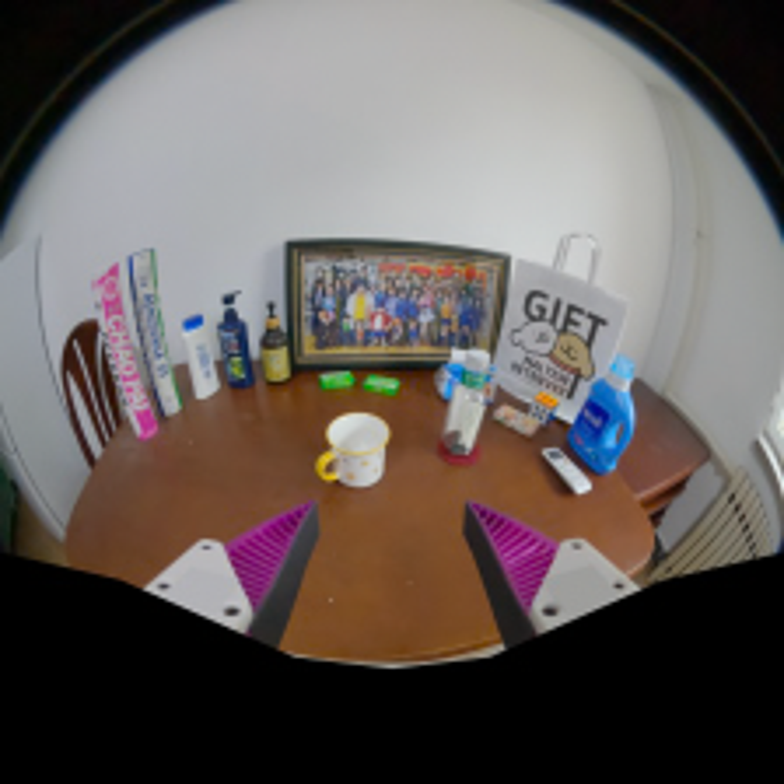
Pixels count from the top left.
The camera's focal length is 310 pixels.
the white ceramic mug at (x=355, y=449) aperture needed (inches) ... 3.1
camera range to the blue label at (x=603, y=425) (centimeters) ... 51.3
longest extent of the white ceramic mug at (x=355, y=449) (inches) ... 4.8
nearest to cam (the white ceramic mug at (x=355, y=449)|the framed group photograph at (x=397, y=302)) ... white ceramic mug
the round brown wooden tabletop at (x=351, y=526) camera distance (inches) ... 16.5
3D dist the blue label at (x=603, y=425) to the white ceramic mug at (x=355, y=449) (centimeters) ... 49.0
